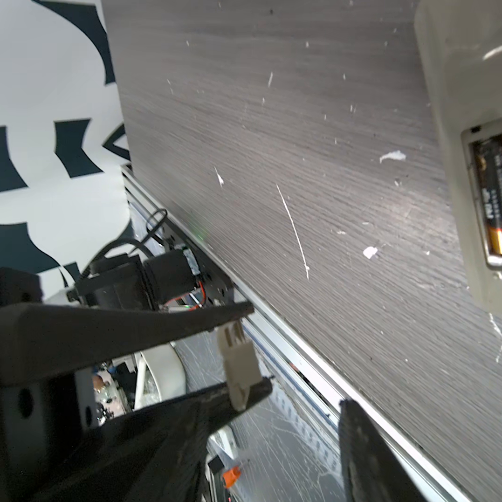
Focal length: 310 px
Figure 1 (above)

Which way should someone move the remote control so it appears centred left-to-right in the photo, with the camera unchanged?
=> Left
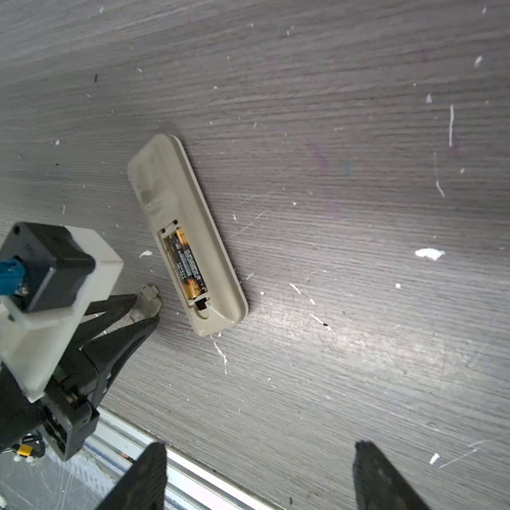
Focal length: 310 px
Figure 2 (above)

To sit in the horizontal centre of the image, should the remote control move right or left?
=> Right
